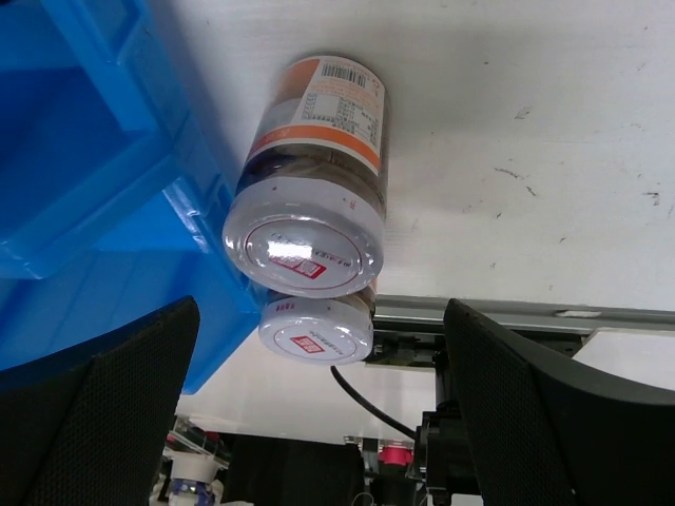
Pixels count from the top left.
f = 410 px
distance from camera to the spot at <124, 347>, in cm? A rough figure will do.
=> 10 centimeters.
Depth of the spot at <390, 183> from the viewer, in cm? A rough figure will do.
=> 25 centimeters.
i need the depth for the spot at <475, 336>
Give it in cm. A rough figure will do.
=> 12 centimeters.
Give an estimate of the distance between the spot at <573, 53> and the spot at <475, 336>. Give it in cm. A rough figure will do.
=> 14 centimeters.
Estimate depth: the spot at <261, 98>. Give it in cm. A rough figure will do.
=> 21 centimeters.
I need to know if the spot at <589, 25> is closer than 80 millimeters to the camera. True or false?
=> False.
